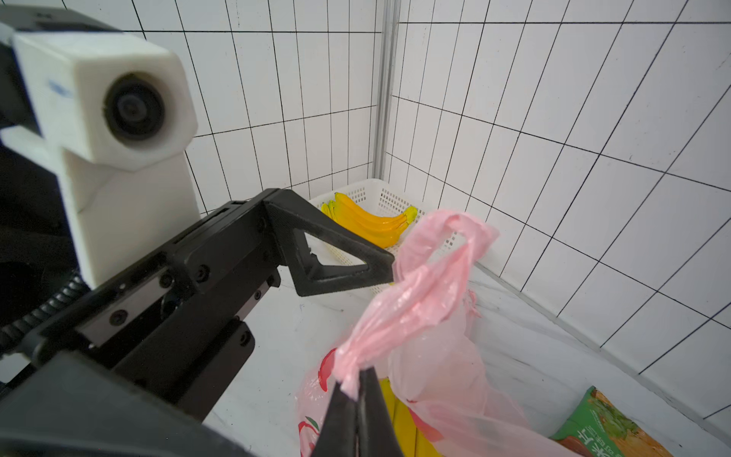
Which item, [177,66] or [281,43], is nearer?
[177,66]

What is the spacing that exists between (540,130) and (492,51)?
0.580 ft

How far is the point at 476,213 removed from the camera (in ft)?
2.091

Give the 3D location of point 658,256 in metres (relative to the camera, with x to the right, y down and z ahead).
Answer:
(0.474, 0.042, 0.398)

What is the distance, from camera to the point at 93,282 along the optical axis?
0.319ft

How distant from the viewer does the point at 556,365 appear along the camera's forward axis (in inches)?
17.55

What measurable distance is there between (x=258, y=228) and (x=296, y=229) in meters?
0.021

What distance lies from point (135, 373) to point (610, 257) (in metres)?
0.635

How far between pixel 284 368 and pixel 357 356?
0.403 metres

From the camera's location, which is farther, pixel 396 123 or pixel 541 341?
pixel 396 123

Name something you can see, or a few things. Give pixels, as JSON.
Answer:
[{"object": "bag handle", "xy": [419, 288]}]

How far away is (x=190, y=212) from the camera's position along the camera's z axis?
0.125 metres

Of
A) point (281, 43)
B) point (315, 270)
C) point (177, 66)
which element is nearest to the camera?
point (177, 66)

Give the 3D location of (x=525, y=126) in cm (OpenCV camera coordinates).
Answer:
(33.4, -18.6, 49.9)

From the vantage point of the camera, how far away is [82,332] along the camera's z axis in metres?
0.087

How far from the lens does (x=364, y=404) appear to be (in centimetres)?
7.1

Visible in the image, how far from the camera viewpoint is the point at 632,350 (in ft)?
1.496

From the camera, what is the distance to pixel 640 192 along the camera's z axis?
1.299 ft
